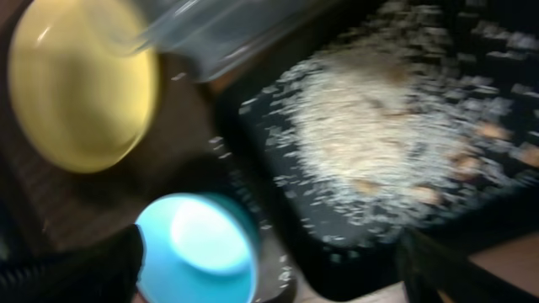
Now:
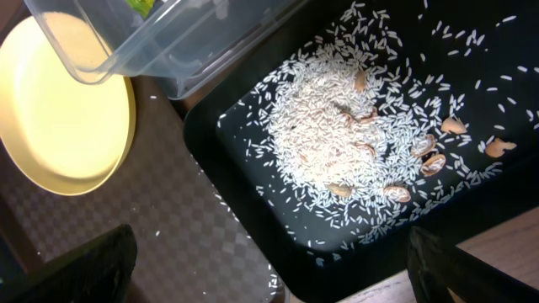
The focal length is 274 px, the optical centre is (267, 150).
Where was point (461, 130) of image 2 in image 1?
[494, 134]
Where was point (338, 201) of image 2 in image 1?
[360, 198]
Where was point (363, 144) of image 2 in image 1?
[392, 141]
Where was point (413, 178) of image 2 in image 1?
[441, 180]
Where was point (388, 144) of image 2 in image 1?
[418, 143]
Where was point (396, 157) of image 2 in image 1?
[425, 157]
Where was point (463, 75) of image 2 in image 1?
[503, 77]
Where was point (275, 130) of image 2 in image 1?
[300, 121]
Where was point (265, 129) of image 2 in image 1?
[289, 119]
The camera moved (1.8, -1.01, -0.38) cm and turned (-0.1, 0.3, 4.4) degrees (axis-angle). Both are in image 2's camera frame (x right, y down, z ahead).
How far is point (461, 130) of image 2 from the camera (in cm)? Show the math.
Same point in image 1: (494, 134)
Lens distortion: small
Without the rotation = (494, 134) rotated by (0.1, -0.3, -4.4) degrees = (490, 116)
Parallax in x = 490 − 461 = 29 px
Pixels from centre = 490 − 267 = 223 px
Depth = (focal length × move right − pixels from centre × move ahead) ÷ parallax = (274 × 1.8 − 223 × (-0.38)) ÷ 29 = (493.2 − (-84.74)) ÷ 29 = 577.94 ÷ 29 = 19.9 cm
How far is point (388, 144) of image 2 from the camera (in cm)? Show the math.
Same point in image 1: (418, 143)
Lens distortion: small
Without the rotation = (418, 143) rotated by (0.1, -0.3, -4.4) degrees = (415, 131)
Parallax in x = 415 − 388 = 27 px
Pixels from centre = 415 − 267 = 148 px
Depth = (focal length × move right − pixels from centre × move ahead) ÷ parallax = (274 × 1.8 − 148 × (-0.38)) ÷ 27 = (493.2 − (-56.24)) ÷ 27 = 549.44 ÷ 27 = 20.3 cm
